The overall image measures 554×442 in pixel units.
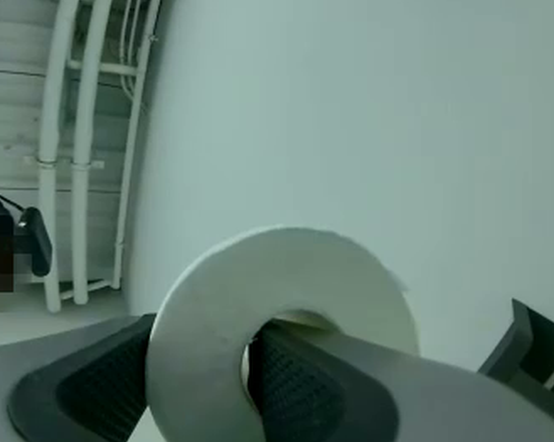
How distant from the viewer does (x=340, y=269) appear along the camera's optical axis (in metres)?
0.10

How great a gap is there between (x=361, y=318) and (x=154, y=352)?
0.08 meters

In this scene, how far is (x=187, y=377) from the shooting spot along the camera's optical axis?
0.273 ft

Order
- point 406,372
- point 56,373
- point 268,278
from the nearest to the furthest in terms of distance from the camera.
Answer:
1. point 56,373
2. point 406,372
3. point 268,278

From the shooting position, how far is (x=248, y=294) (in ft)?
0.29

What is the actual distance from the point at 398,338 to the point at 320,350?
0.05m

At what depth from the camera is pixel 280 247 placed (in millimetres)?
92

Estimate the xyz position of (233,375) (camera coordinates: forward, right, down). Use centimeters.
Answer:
(8.8, -1.3, 5.7)

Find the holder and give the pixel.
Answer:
(534, 358)

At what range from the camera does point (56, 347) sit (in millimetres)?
54

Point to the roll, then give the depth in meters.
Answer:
[202, 400], 0.085 meters

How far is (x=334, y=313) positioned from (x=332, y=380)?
1.45 inches

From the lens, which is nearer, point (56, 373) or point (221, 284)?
point (56, 373)

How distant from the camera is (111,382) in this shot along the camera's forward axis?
0.208 feet

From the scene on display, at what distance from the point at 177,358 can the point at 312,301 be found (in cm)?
5.3

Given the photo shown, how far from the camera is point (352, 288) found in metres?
0.10

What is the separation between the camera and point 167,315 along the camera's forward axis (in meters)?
0.08

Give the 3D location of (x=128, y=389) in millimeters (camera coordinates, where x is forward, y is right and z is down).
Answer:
(73, -48, 62)
